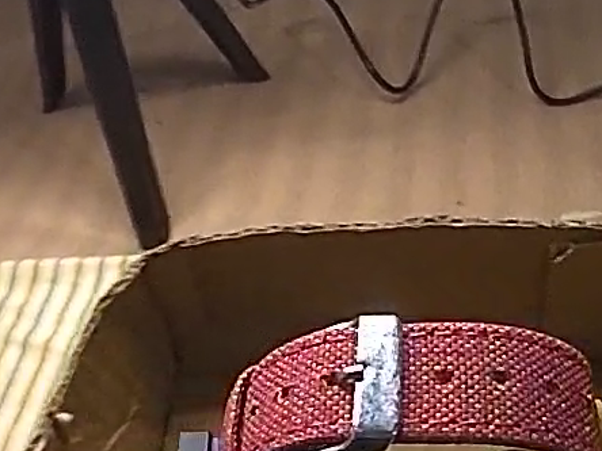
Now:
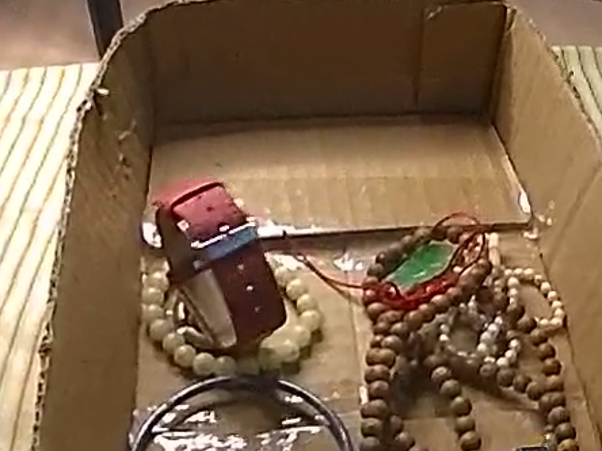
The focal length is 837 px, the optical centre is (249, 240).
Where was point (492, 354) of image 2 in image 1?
out of view
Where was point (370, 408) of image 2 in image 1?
out of view
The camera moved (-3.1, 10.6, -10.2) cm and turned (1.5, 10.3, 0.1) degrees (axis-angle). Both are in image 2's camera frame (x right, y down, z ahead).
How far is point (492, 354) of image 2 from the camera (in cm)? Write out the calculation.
Match in image 1: out of view, so can't triangulate
Estimated depth ≈ 27.5 cm
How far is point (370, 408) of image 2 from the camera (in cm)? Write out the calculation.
Match in image 1: out of view, so can't triangulate
Estimated depth ≈ 25.1 cm
